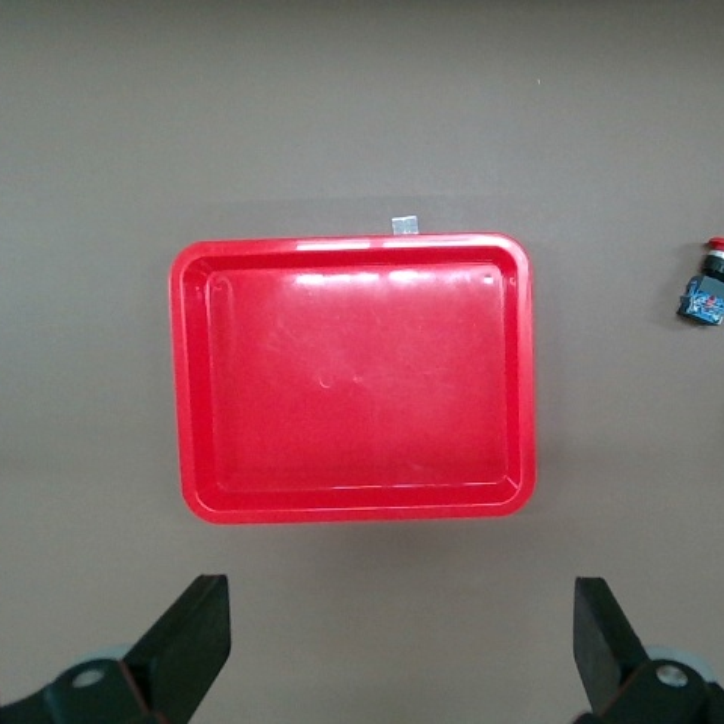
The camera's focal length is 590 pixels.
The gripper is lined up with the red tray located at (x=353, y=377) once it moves seven centimetres left and two centimetres up.
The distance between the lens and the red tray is fifty-seven centimetres.
